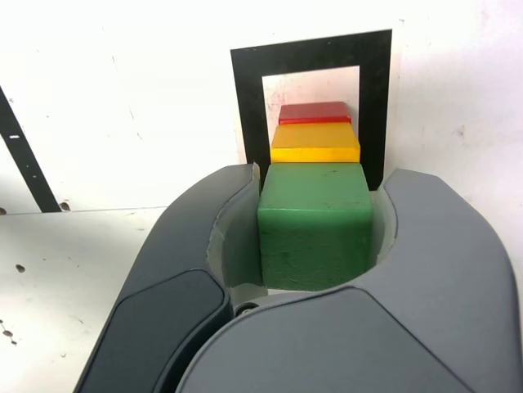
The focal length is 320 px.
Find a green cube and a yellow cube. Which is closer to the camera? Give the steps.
Green cube: pixel (324, 254), depth: about 11.3 cm
Yellow cube: pixel (319, 142), depth: about 14.6 cm
Comparison: 11.3 < 14.6
Answer: green cube
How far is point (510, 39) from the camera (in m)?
0.182
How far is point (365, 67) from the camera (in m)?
0.197
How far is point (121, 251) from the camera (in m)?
0.290
